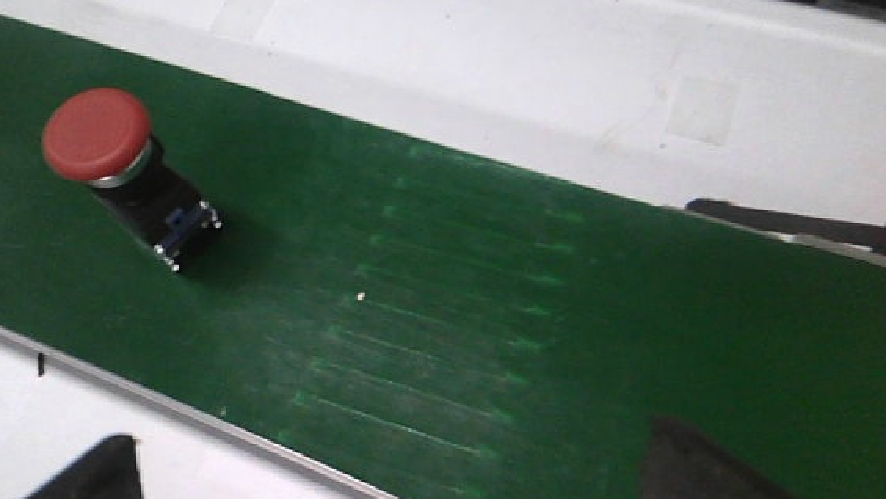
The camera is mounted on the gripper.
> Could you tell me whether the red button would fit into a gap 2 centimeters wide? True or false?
false
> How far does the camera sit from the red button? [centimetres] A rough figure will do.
26
